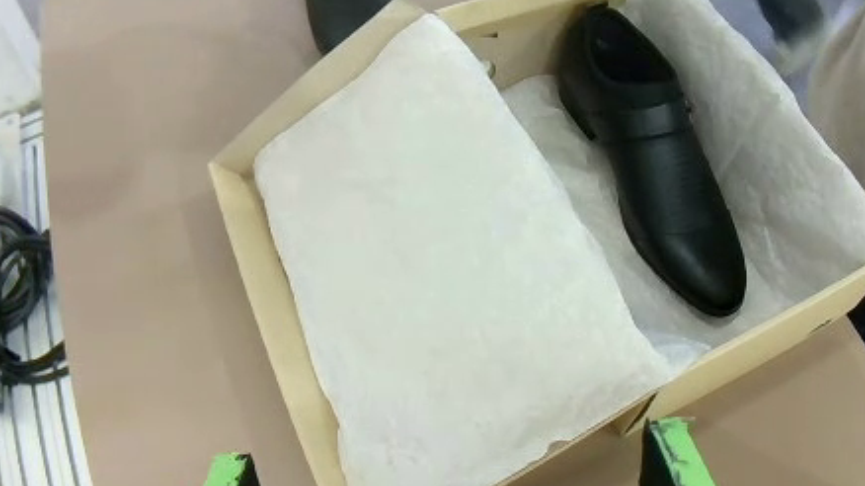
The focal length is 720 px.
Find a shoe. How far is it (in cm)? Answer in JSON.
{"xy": [621, 89], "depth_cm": 53.1}
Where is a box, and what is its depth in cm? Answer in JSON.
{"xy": [510, 30], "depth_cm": 57.0}
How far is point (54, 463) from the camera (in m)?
0.603
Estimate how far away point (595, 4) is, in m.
0.586
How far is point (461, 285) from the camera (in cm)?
45.7
